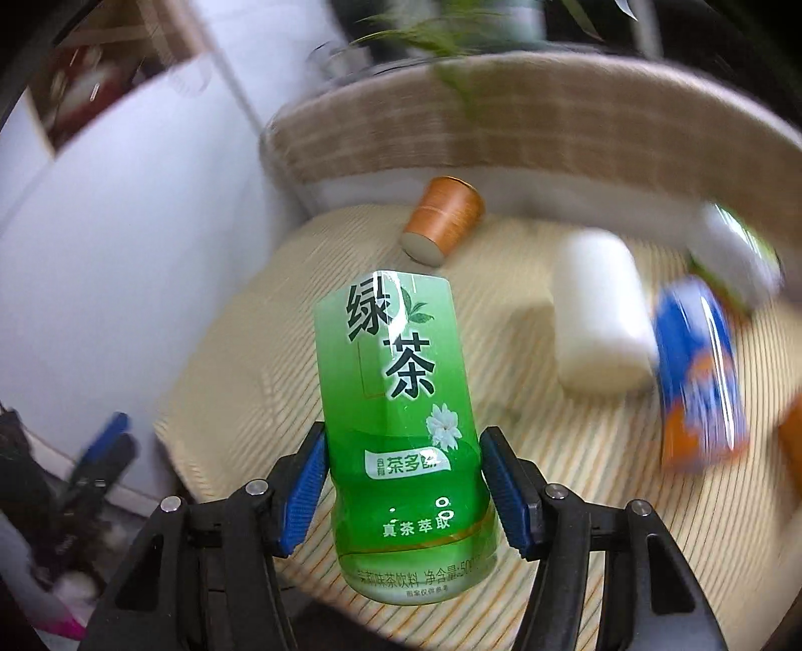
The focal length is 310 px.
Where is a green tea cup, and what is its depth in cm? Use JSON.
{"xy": [401, 421], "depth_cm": 9.6}
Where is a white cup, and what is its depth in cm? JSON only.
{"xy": [597, 321], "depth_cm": 15.0}
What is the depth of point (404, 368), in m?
0.102
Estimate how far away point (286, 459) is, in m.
0.091
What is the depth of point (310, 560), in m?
0.179
